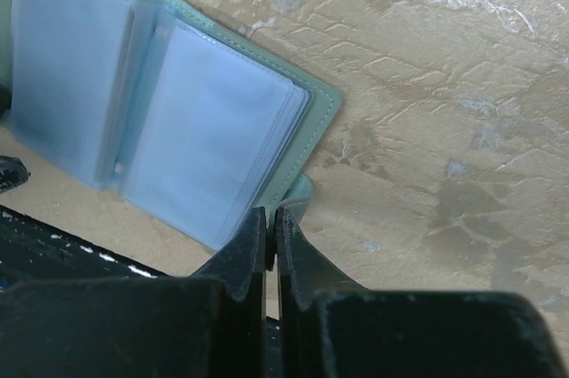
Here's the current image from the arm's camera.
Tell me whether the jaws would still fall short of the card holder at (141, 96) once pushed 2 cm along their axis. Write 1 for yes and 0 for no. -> 1
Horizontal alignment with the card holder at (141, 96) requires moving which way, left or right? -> Left, I think.
